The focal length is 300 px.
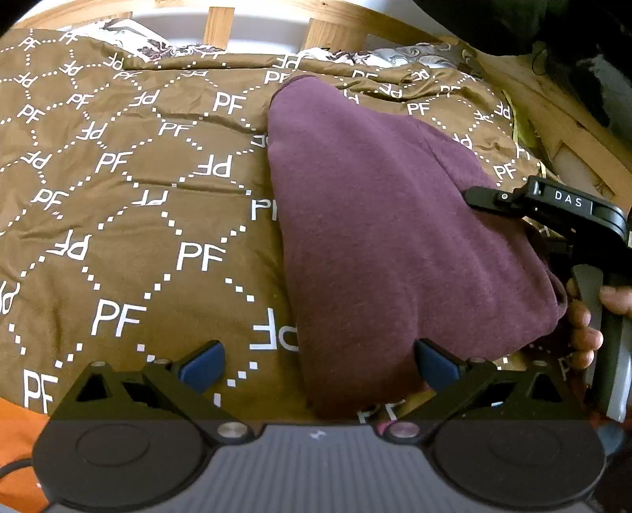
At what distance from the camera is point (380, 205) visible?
0.176 meters

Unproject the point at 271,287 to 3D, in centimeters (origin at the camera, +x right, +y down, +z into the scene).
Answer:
(-3.0, 0.9, 18.8)

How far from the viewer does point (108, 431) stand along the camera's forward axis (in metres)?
0.048

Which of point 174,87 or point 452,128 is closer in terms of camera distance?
point 174,87

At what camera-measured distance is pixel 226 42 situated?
1.256ft

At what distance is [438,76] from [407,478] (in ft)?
1.542

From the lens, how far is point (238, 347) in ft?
0.523

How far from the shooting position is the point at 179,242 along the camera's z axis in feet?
0.613

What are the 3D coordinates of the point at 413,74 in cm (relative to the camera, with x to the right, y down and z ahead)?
(13.7, -28.8, 33.5)

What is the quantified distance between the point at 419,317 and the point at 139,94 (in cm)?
35.9

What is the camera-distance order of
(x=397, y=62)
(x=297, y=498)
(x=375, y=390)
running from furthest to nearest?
(x=397, y=62), (x=375, y=390), (x=297, y=498)

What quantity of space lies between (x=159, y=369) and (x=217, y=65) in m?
0.370

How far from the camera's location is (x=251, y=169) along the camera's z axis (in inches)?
9.74

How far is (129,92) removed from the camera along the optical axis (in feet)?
0.789

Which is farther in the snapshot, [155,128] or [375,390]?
[155,128]

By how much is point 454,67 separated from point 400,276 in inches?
18.25

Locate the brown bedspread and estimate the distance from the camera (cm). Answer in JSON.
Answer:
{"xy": [119, 221], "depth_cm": 17.9}

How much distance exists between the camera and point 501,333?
0.532 ft
